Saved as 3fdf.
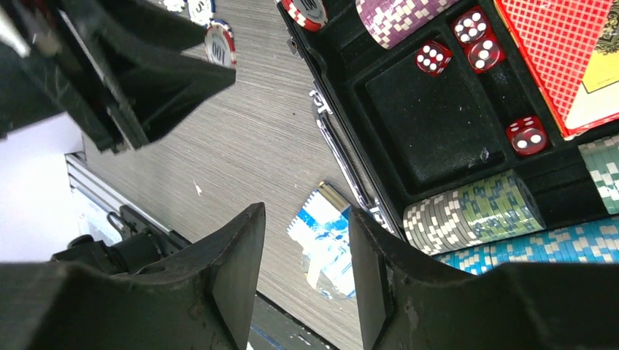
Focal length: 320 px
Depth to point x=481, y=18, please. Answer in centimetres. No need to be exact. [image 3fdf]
approx. 18cm
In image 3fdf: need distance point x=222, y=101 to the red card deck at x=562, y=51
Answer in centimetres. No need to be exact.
approx. 30cm
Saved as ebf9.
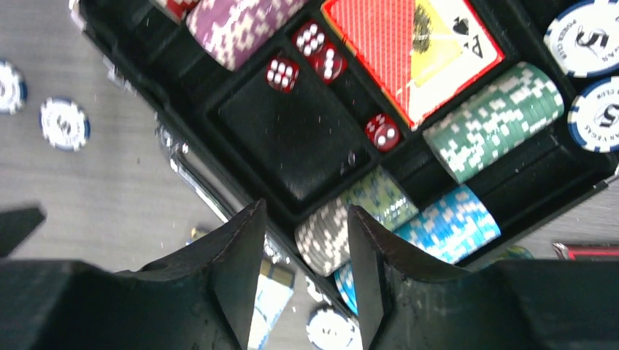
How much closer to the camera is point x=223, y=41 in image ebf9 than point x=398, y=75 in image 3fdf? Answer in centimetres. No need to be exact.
6cm
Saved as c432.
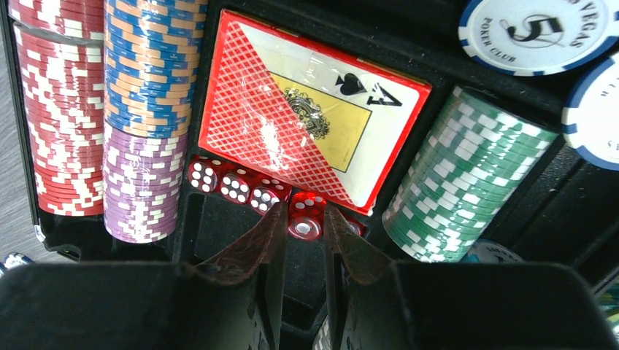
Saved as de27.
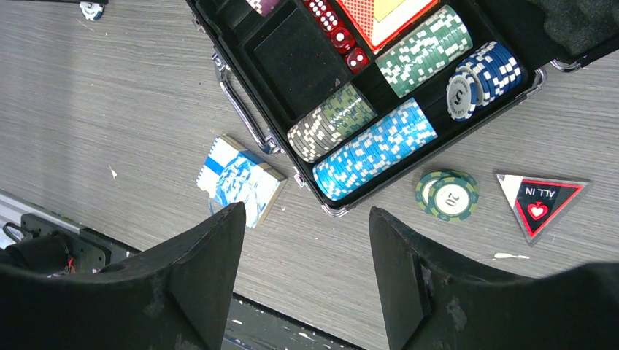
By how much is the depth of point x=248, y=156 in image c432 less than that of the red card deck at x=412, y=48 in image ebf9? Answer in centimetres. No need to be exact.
3cm
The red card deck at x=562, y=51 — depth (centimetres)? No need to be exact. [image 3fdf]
approx. 16cm
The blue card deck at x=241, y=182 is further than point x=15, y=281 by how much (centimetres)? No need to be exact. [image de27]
approx. 31cm
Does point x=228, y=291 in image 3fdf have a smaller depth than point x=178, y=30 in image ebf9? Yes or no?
yes
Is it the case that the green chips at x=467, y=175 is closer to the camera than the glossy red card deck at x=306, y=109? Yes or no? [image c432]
yes
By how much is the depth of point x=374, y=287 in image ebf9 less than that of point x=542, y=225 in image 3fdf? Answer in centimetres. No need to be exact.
10cm
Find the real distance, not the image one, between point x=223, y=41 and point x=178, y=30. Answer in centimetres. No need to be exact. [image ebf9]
approx. 5cm
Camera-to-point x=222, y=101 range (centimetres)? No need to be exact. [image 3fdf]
approx. 35cm
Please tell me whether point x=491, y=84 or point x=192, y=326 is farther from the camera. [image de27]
point x=491, y=84
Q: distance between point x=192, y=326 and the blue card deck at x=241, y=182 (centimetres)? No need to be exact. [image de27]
approx. 26cm
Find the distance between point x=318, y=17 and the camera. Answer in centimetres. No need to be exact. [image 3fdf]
approx. 23cm
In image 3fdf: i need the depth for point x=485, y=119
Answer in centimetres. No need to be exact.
approx. 21cm
